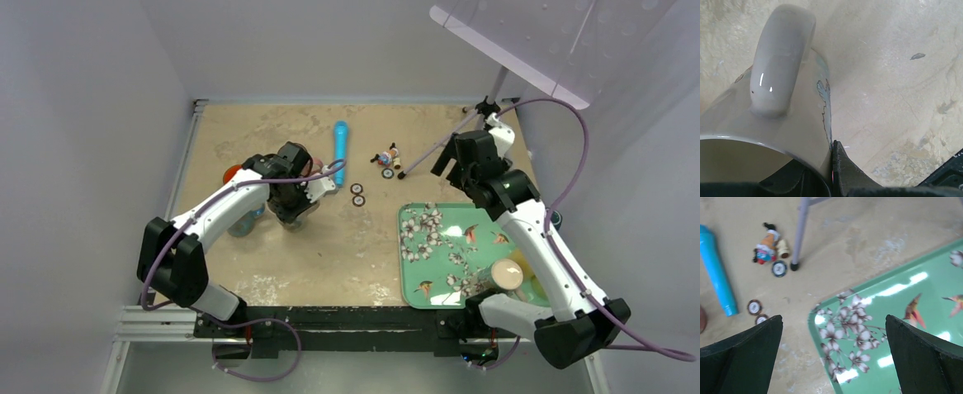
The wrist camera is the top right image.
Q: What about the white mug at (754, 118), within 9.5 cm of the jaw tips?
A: yes
